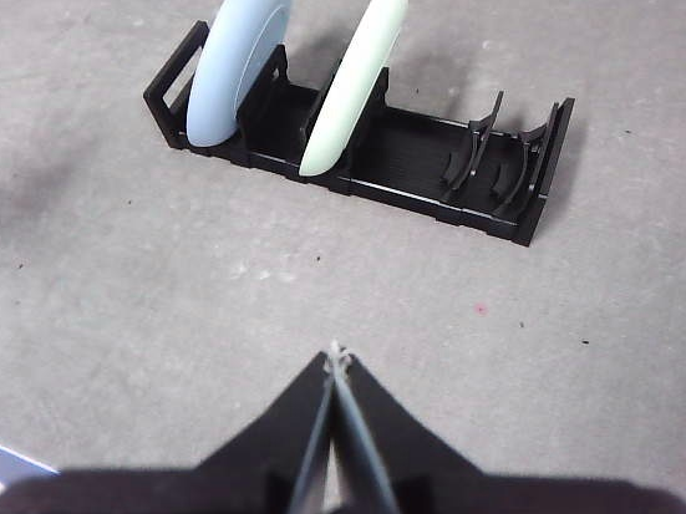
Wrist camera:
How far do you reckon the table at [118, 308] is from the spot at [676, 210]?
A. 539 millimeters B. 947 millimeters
A
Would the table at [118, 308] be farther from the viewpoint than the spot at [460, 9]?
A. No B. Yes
A
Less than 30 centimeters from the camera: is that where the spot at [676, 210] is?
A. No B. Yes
A
